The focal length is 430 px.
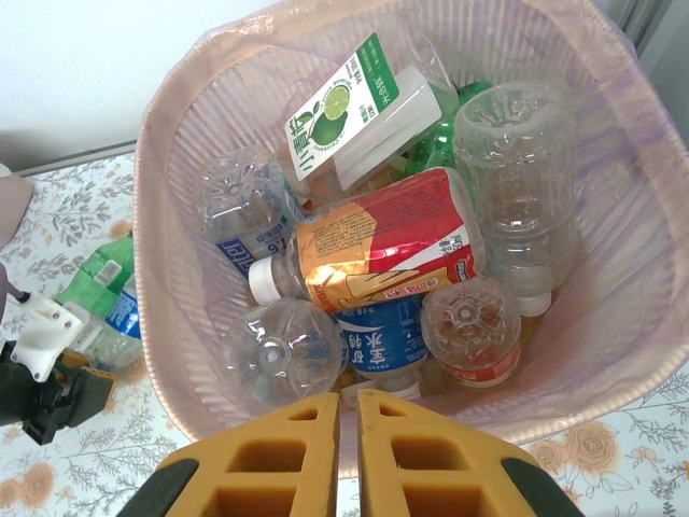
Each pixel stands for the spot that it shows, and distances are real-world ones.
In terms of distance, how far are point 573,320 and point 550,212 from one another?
65 mm

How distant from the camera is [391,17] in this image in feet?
0.841

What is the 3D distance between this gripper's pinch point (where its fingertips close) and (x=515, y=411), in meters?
0.105

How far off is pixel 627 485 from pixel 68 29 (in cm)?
75.3

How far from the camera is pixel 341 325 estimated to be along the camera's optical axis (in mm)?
293

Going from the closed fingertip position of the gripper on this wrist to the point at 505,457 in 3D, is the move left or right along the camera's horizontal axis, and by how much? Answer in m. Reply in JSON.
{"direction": "right", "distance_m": 0.024}

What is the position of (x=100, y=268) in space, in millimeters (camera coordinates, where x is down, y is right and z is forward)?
(13, -298, 512)

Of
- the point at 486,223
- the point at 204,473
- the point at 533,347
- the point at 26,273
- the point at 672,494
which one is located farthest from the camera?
the point at 26,273

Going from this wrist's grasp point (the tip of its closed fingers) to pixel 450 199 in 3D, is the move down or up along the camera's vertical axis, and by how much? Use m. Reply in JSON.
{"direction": "up", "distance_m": 0.063}

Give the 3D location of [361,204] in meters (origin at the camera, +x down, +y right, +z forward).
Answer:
(-0.029, 0.008, 0.232)

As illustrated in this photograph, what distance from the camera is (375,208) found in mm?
225

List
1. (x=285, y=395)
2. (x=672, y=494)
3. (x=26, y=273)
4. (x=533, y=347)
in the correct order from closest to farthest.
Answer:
(x=285, y=395) < (x=533, y=347) < (x=672, y=494) < (x=26, y=273)

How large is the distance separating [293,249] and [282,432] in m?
0.167

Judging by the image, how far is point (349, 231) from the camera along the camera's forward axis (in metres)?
0.225

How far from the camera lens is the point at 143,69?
55.5 centimetres

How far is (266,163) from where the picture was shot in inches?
10.19

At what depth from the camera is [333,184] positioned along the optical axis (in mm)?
330

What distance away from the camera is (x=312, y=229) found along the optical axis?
23.6 cm

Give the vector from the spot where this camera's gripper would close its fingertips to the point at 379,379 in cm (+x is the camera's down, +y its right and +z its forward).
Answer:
(5.0, 2.3, 19.7)

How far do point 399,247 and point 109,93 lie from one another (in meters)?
0.565

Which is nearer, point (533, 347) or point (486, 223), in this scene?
point (486, 223)

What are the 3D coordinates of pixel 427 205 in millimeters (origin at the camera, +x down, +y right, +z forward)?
(-27, 42, 215)

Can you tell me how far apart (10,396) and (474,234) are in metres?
0.444

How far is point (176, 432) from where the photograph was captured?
1.589 feet

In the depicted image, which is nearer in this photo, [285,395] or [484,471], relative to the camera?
[484,471]

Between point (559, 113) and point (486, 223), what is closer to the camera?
point (559, 113)

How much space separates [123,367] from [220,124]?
0.386m
